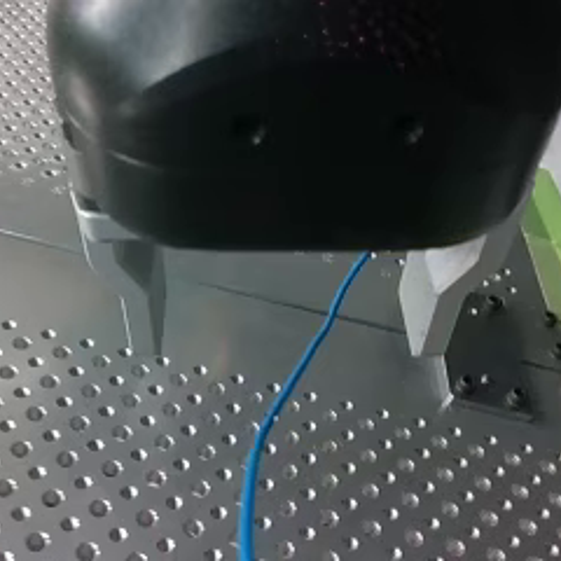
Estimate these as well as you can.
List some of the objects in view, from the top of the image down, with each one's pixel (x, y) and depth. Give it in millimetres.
- black screw: [466, 384]; 392 mm
- black screw: [515, 398]; 396 mm

